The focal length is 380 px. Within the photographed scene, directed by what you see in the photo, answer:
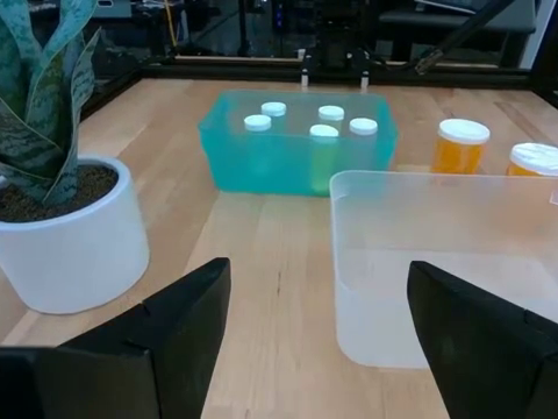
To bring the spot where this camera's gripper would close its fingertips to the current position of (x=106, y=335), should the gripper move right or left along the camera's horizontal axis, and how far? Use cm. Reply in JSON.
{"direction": "left", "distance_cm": 4.2}

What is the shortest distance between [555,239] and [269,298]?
23.0cm

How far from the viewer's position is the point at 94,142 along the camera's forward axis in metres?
0.50

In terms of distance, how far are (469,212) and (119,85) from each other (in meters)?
0.62

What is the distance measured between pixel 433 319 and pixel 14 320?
0.29 m

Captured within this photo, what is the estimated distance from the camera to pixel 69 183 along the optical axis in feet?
0.82

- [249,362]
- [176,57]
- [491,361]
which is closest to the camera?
[491,361]

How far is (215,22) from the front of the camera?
331.9 cm

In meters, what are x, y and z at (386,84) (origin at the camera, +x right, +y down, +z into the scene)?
(0.205, -0.238, 0.712)

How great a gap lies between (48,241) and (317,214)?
223 millimetres

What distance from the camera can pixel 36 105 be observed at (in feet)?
0.70

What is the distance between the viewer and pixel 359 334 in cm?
21.4

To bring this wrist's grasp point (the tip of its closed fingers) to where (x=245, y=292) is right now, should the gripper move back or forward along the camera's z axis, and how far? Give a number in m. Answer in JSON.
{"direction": "forward", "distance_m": 0.174}

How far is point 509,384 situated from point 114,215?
0.24 m

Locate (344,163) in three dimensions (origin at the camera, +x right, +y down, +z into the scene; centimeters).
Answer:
(6.3, -4.4, 36.1)

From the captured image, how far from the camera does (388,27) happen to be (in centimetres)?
103.9

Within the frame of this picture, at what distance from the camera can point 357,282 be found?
291 mm

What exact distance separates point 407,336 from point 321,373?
0.189ft

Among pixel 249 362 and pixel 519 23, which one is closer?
pixel 249 362

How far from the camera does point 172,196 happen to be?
0.39m

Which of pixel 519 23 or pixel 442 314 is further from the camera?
pixel 519 23

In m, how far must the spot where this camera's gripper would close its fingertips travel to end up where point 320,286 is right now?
0.18

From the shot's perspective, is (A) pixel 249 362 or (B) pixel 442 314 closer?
(B) pixel 442 314

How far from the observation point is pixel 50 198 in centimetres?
24.7

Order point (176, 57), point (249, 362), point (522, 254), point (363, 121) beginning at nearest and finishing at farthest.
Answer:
point (249, 362), point (522, 254), point (363, 121), point (176, 57)

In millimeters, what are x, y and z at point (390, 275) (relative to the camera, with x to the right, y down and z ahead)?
(88, 52, 297)

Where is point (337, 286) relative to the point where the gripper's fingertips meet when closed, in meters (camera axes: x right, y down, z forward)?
(0.020, 0.022, 0.096)
